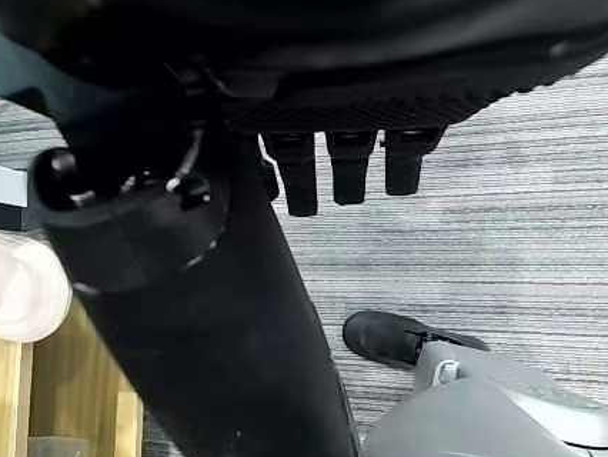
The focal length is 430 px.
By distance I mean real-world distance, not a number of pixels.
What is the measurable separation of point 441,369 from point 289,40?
349mm

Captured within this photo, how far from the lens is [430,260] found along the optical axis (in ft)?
1.900

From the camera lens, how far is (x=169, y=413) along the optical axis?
79 millimetres

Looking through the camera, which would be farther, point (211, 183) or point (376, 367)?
point (376, 367)

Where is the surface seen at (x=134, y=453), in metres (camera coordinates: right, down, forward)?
(-0.219, 0.290, 0.549)

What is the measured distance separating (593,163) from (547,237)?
0.352ft

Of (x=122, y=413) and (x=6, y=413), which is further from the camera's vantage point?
(x=122, y=413)

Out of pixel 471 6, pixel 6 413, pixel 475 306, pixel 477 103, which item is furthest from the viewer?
pixel 475 306

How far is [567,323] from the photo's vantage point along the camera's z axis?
53.3cm

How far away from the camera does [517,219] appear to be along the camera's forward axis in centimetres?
55.8

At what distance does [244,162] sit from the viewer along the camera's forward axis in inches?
2.90

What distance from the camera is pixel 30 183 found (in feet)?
0.213

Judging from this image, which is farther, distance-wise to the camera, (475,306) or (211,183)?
(475,306)

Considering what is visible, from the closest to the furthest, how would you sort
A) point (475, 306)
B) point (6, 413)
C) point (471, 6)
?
point (471, 6) → point (6, 413) → point (475, 306)

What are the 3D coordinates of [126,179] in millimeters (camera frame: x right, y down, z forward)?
(-27, -7, 65)

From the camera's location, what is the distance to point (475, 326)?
1.823 feet

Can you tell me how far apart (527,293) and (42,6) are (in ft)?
1.960

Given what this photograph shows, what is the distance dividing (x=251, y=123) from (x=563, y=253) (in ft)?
1.895

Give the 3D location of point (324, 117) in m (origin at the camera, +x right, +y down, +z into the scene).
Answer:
(0.003, -0.018, 0.072)

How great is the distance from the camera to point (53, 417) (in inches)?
23.02

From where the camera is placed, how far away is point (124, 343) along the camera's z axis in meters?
0.069

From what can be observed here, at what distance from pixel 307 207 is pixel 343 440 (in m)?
0.089

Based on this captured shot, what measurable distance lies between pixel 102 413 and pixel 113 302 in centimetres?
60.4
